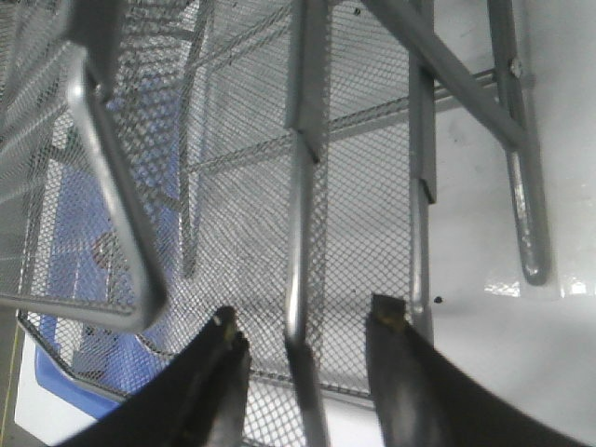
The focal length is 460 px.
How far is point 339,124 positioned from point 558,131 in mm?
126

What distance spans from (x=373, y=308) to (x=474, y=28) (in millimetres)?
190

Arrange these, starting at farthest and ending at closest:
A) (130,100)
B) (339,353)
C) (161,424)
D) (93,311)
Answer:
(339,353)
(93,311)
(130,100)
(161,424)

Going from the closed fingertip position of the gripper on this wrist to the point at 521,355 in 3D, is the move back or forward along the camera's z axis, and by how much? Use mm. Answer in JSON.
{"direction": "forward", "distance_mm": 82}

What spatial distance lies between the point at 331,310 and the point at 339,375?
0.04 meters

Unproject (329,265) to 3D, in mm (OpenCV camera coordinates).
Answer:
(21, 33, 281)

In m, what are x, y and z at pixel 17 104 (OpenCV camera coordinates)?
(-0.158, -0.061, 0.262)

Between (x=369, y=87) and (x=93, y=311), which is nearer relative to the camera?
(x=93, y=311)

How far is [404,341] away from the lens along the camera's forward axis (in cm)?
9.0

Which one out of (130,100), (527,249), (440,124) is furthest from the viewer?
(440,124)

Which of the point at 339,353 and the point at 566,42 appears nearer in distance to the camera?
the point at 566,42

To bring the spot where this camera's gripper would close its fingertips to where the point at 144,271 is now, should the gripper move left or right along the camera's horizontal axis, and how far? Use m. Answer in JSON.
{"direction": "left", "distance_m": 0.034}

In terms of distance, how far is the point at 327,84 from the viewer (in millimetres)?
136

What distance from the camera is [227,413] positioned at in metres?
0.10

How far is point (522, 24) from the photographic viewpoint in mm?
224

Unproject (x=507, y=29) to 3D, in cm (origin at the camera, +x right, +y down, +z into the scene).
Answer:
(9.5, -8.2, 20.7)

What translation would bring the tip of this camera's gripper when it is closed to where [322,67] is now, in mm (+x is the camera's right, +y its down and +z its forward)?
(5, -73, 15)

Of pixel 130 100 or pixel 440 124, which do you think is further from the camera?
pixel 440 124

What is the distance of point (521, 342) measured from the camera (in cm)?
19.9

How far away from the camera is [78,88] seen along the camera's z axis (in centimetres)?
8.2

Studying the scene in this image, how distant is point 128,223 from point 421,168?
10.8cm

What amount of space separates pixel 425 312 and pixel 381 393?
6.4cm

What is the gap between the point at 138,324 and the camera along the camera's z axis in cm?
11.6

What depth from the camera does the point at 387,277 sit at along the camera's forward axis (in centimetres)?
25.0

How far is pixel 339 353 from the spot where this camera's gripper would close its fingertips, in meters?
0.16

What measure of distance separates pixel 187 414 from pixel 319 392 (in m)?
0.05

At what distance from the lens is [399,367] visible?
0.274ft
